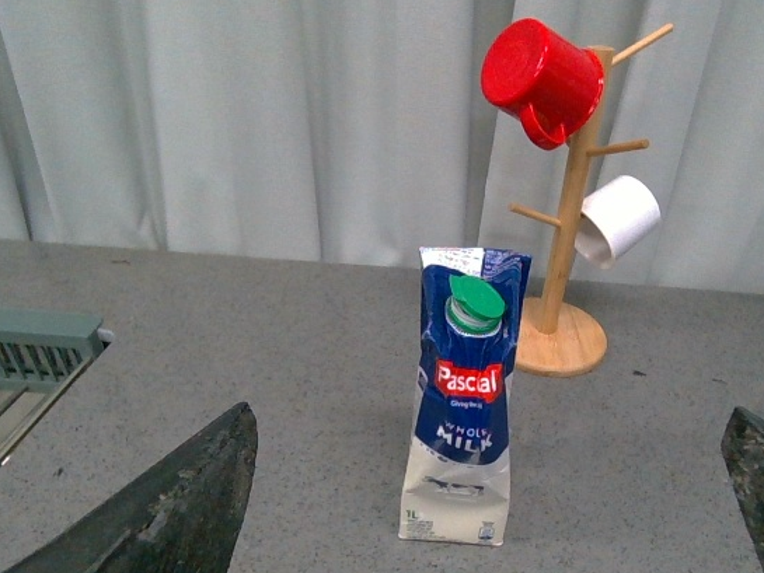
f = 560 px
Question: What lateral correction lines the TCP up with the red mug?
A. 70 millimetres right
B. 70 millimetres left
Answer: A

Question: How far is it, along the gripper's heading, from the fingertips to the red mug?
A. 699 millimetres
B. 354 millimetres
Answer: B

